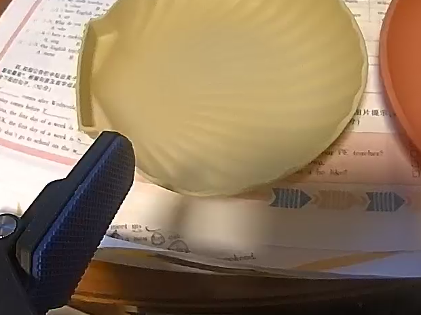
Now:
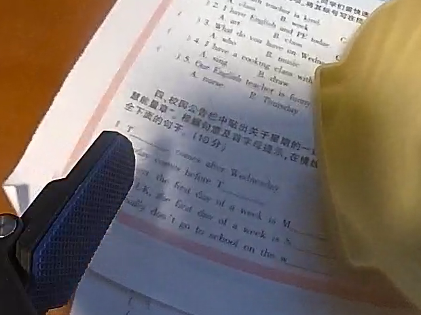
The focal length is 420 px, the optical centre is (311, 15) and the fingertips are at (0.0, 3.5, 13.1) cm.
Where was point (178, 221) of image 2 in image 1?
[18, 135]
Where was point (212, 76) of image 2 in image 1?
[48, 51]
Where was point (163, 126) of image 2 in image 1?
[17, 83]
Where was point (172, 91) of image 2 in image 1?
[25, 64]
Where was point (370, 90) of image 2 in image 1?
[131, 37]
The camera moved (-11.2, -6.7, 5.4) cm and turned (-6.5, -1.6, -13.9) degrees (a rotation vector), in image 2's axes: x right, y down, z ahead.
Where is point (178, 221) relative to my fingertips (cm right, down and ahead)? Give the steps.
In image 1: (18, 135)
Lens distortion: noticeable, but triangulation still works here
Without the rotation = (18, 135) rotated by (6.5, 1.6, 13.9) degrees = (26, 14)
Parallax in y = 14 - 221 = -207 px
Pixels from centre = 14 - 15 = -1 px
Depth = (focal length · move down - pixels from centre · move ahead) / parallax = (420 · (-6.7) - (-1) · 5.4) / (-207) = (-2814 - (-5.4)) / (-207) = -2808.6 / (-207) = 13.6 cm
Right of the camera ≈ -4.9 cm
Down from the camera ≈ 7.7 cm
Offset = (right, down, depth) - fingertips = (-4.9, 7.7, 13.6) - (0.0, 3.5, 13.1) = (-4.9, 4.2, 0.5) cm
Between the fingers? no
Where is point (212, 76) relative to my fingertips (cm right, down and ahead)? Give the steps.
In image 1: (48, 51)
Lens distortion: too large to triangulate
Depth ≈ 17.0 cm
Right of the camera = (x - centre x) · depth / focal length = (212 - 311) · 17.0 / 420 = -4.0 cm
Down from the camera = (y - centre y) · depth / focal length = (76 - 15) · 17.0 / 420 = 2.5 cm
Offset = (right, down, depth) - fingertips = (-4.0, 2.5, 17.0) - (0.0, 3.5, 13.1) = (-4.0, -1.0, 3.9) cm
Between the fingers? no
